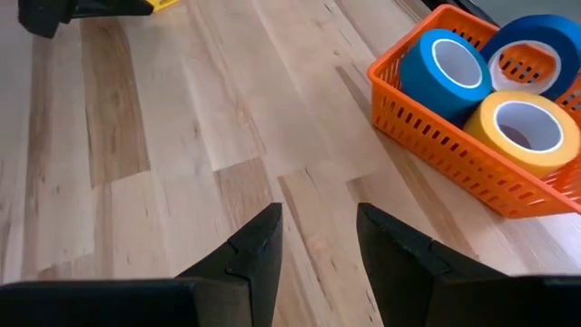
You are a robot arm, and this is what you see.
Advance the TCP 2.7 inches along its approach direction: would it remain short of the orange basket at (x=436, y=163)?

Yes

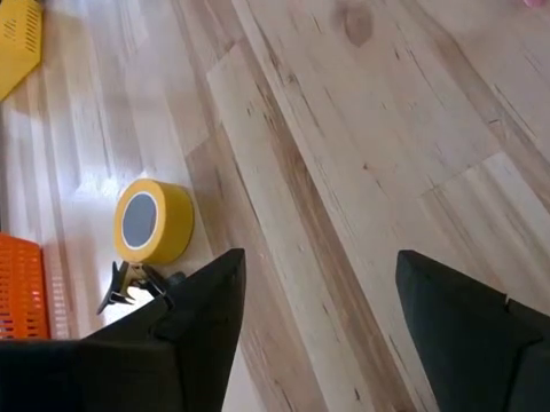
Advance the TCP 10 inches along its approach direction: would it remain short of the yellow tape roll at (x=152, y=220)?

No

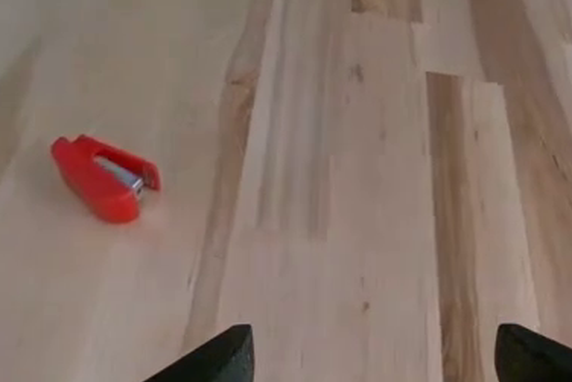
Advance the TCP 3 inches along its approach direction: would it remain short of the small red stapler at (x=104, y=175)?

Yes

